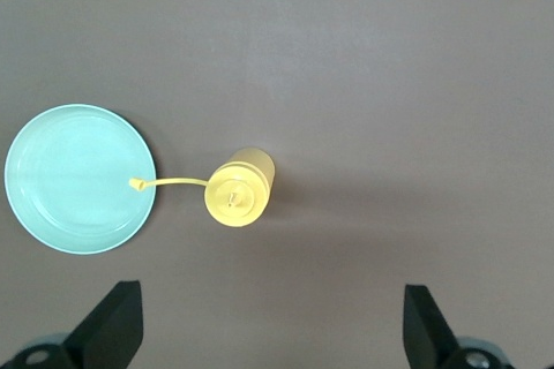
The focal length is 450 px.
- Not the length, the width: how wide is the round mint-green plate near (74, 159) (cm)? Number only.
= 19.0
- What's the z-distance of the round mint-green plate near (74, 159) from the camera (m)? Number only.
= 0.593
